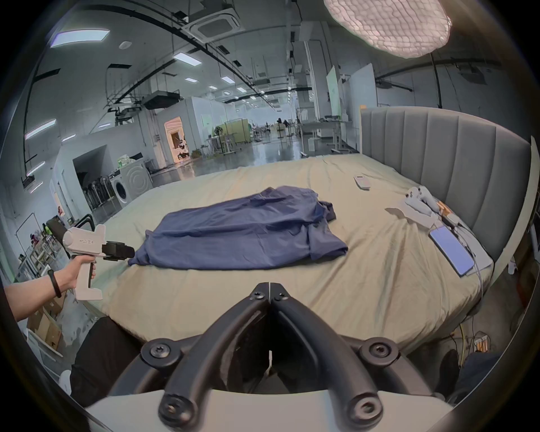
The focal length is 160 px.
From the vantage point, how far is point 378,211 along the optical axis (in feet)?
1.384

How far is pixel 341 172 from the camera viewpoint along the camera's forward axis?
2.434ft

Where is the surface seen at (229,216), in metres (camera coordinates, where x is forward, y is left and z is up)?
(0.529, 0.139, -0.002)

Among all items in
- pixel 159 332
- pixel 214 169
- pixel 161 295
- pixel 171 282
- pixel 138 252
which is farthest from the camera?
pixel 214 169

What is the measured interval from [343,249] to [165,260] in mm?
460

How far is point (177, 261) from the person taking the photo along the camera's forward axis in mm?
374

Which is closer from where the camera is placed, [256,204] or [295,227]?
[295,227]

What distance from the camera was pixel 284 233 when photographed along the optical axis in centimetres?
41.1

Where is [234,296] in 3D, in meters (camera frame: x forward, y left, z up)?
(0.278, 0.069, -0.154)

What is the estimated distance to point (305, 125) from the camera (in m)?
2.759

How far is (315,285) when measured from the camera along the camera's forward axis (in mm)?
273

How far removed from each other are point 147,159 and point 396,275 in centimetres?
876.2

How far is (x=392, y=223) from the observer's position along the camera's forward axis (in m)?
0.363

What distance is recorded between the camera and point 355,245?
0.334 m

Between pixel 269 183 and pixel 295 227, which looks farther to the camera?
pixel 269 183

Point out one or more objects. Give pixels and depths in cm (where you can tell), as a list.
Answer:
- blue short-sleeved shirt [242,231]: 44.8 cm
- grey padded headboard [438,164]
- phone [452,253]
- small remote [362,182]: 59.8 cm

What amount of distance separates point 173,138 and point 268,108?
4733mm

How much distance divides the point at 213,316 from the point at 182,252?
231 millimetres
